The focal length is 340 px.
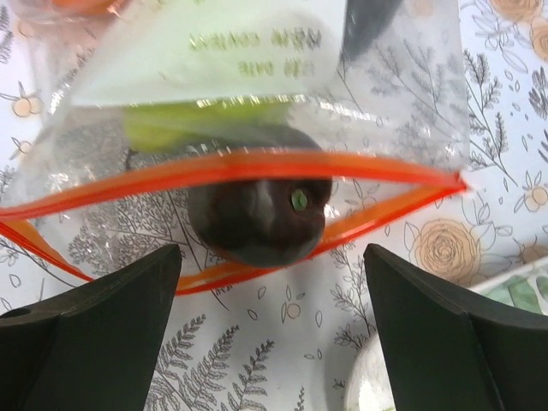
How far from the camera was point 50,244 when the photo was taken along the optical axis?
17.1cm

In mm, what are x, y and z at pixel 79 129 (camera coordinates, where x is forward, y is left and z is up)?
(180, 105, 43)

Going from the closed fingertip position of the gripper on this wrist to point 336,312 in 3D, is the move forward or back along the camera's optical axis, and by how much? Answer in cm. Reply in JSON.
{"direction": "forward", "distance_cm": 2.9}

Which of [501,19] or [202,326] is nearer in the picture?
[202,326]

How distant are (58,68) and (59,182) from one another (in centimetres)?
6.6

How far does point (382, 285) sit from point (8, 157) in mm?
195

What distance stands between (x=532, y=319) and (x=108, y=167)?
0.18m

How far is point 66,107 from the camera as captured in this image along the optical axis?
0.18 meters

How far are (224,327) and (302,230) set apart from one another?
76 mm

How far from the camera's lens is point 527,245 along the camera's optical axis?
0.640 ft

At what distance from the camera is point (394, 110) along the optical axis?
0.20m

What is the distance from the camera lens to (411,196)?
19.2 centimetres

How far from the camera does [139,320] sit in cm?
10.5

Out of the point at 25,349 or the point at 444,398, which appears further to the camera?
the point at 444,398

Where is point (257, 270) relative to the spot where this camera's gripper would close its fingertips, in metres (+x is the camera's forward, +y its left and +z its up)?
(0.028, 0.008, -0.013)

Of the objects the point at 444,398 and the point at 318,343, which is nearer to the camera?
the point at 444,398

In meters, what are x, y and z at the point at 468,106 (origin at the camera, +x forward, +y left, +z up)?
(0.206, -0.120, 0.063)

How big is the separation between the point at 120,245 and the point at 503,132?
23.3cm

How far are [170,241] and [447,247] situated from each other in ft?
0.50

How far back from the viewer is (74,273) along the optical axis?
0.556 feet

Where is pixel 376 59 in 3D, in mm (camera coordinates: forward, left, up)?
(205, -63, 92)

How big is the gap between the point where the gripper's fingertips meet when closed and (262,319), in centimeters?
4.6

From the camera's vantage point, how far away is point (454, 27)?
0.21m

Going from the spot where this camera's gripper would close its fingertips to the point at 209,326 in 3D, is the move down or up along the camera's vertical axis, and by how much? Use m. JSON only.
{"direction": "down", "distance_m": 0.041}

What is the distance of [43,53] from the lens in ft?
0.61

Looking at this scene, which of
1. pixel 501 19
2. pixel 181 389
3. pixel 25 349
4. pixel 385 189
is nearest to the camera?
pixel 25 349

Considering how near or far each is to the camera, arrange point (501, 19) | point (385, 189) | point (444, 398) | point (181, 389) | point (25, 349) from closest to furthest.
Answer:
point (25, 349) < point (444, 398) < point (181, 389) < point (385, 189) < point (501, 19)
